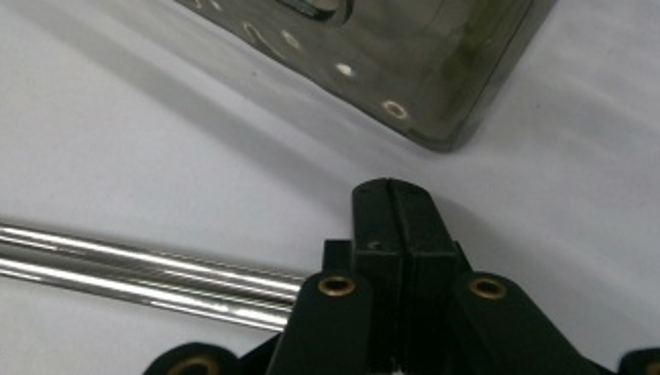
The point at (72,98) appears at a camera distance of 0.129 meters.
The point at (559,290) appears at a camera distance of 0.105 meters.
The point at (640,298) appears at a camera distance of 0.103 meters.
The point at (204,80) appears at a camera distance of 0.130 meters.
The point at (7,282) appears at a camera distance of 0.111 meters.
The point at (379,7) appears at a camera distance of 0.082 meters.
